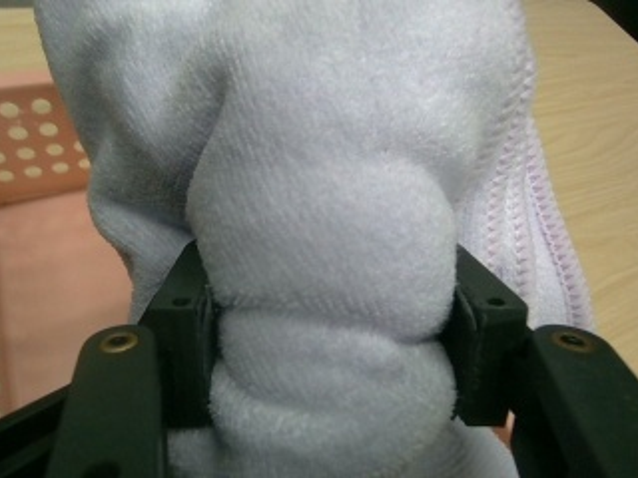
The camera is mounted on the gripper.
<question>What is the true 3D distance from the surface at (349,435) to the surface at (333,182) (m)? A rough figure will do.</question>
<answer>approx 0.04 m</answer>
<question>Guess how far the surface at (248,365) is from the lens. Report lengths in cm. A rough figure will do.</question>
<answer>Approximately 7 cm.</answer>
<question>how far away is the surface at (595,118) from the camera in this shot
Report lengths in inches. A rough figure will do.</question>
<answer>Estimated at 20 in.</answer>
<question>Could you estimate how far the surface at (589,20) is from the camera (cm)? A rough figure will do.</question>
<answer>It's roughly 63 cm from the lens.</answer>
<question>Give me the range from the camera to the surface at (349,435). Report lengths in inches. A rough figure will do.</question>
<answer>3 in.</answer>
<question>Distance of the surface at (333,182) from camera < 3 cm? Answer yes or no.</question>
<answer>No</answer>
